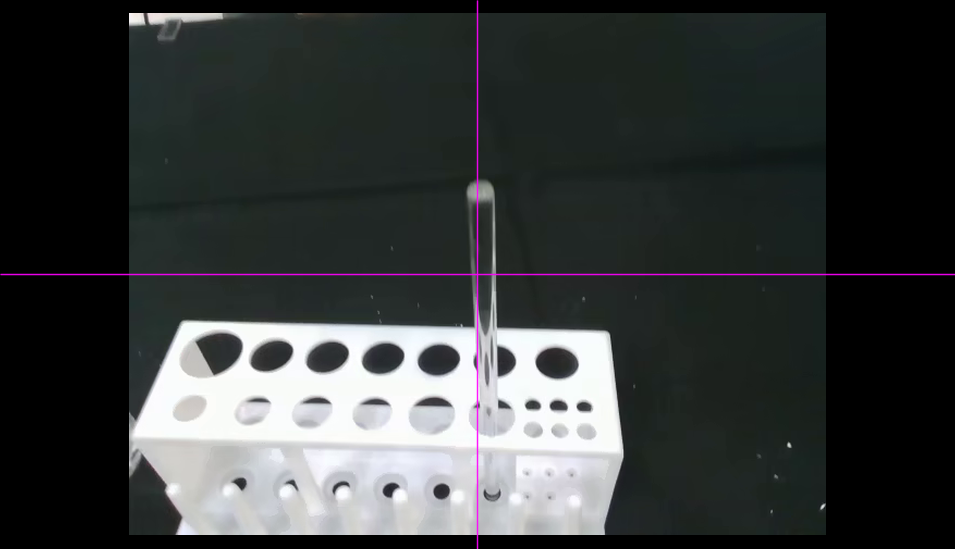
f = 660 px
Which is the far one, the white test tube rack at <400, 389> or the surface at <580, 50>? The surface at <580, 50>.
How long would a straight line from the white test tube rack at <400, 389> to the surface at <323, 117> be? 39.1 centimeters.
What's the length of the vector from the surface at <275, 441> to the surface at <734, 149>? 47.1 centimeters.
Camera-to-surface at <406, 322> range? 46.6 centimeters.
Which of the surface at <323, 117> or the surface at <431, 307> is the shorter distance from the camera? The surface at <431, 307>.
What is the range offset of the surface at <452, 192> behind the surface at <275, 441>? 25.5 centimeters.
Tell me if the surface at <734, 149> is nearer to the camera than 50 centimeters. No.
